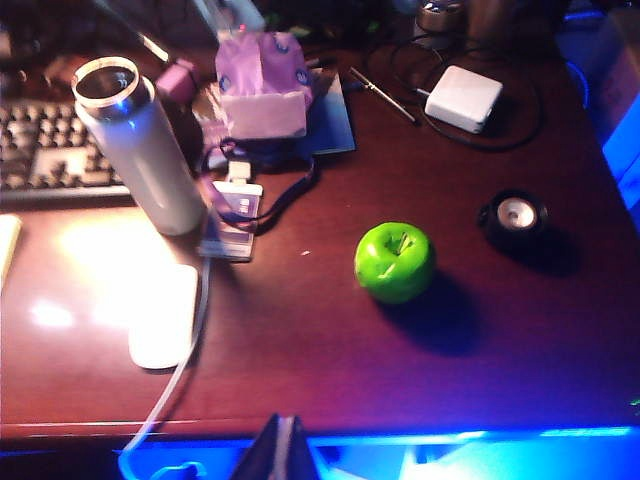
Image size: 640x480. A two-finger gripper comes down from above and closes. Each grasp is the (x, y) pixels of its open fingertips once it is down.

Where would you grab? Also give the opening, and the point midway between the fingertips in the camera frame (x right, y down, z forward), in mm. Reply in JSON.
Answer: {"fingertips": [[471, 207], [546, 245]], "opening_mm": 88, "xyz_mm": [202, -17, 512]}

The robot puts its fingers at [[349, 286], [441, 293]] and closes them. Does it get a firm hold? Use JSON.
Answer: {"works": false, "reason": "slips"}

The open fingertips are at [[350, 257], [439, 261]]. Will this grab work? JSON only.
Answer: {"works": true}

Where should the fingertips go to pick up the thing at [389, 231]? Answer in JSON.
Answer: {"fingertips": [[351, 255], [438, 275]]}

